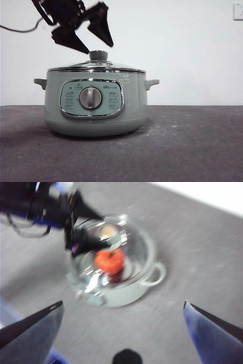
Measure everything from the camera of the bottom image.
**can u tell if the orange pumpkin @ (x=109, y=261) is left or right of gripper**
Left.

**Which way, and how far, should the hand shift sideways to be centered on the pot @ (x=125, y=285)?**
Right by 0.1 inches.

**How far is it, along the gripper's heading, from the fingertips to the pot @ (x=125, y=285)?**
9.1 inches.

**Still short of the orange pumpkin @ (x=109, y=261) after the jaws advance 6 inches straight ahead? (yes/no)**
Yes.

